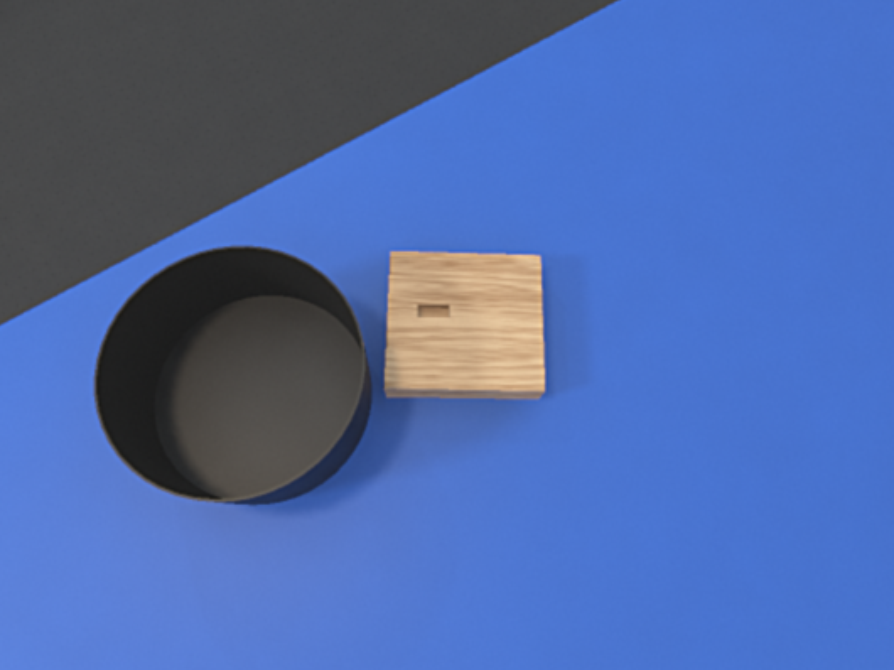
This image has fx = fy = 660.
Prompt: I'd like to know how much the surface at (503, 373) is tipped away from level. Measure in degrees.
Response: around 0 degrees

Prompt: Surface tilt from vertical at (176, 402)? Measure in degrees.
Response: around 90 degrees

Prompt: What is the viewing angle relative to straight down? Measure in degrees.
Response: around 18 degrees

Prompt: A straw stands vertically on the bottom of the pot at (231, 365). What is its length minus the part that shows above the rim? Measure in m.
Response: around 0.064 m

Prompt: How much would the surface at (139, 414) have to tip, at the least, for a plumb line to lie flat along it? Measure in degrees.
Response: around 2 degrees

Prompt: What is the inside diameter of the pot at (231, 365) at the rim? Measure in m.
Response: around 0.127 m

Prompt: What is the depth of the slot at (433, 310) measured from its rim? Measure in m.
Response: around 0.006 m

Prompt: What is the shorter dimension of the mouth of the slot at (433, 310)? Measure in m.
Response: around 0.008 m

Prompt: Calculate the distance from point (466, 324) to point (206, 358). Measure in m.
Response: around 0.154 m

